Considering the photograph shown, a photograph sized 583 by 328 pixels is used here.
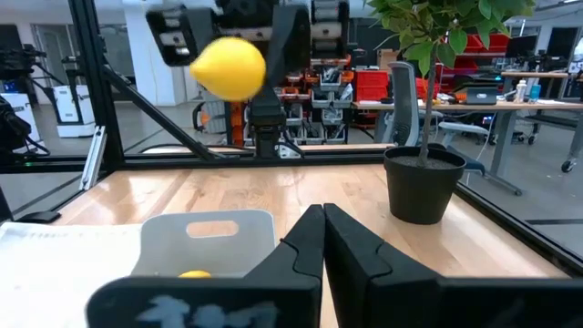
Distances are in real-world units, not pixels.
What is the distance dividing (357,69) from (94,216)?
2.133 m

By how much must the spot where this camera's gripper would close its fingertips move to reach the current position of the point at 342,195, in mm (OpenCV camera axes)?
(86, 42, 465)

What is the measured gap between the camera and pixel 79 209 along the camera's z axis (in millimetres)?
509

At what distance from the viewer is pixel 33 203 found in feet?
7.409

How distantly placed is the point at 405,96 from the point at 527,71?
104.63 inches

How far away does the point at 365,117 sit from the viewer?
3.545m

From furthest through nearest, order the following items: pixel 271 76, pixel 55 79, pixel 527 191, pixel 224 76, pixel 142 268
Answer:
pixel 55 79 → pixel 527 191 → pixel 142 268 → pixel 271 76 → pixel 224 76

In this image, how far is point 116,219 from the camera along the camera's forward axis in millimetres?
480

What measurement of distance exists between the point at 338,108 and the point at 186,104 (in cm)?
373.0

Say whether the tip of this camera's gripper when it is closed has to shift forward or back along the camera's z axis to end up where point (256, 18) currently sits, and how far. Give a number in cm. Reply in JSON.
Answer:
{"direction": "forward", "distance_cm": 16.5}

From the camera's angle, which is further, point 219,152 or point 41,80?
point 41,80

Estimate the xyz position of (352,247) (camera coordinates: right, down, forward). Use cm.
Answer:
(1.4, 2.0, 7.0)

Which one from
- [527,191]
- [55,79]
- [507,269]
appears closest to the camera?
[507,269]

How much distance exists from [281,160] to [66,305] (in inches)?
19.74

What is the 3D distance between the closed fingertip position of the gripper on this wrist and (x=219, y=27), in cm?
23.8

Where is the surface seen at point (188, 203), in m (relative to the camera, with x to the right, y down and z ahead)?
(-0.190, 0.072, 0.535)

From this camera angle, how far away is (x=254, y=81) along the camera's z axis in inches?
8.48

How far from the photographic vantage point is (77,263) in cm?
35.2

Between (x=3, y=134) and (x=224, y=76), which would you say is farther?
(x=3, y=134)

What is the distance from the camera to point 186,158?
2.373 feet

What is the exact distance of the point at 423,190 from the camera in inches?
17.44

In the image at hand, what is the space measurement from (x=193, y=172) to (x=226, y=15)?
472mm

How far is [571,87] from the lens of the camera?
3.201 metres

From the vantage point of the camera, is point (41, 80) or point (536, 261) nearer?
point (536, 261)

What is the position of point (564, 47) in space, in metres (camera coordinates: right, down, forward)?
(3.413, -1.461, 3.657)

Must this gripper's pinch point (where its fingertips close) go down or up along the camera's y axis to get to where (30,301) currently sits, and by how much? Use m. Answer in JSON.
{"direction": "down", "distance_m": 0.119}

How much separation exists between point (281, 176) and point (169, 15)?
1.433 ft
